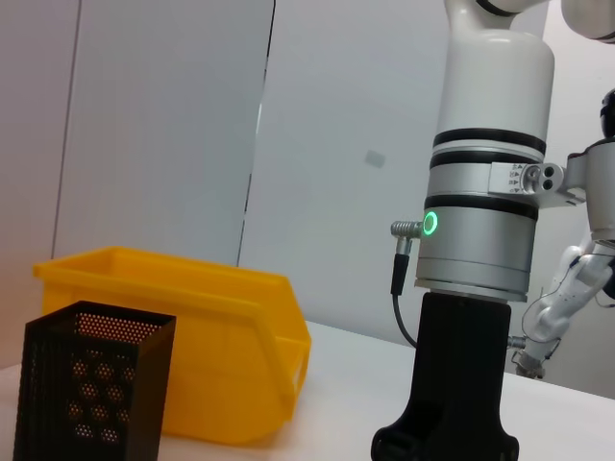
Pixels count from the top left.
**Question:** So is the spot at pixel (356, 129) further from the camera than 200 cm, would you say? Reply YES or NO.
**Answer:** NO

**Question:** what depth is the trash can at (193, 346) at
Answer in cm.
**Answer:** 46.0 cm, roughly.

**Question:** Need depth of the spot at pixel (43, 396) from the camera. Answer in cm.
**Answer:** The camera is 35.8 cm from the spot at pixel (43, 396).

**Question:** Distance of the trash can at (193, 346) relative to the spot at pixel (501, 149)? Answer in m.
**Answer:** ~0.270 m

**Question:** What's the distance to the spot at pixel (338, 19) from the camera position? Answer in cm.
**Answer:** It's roughly 89.3 cm from the lens.

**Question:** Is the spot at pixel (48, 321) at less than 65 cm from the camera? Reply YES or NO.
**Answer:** YES

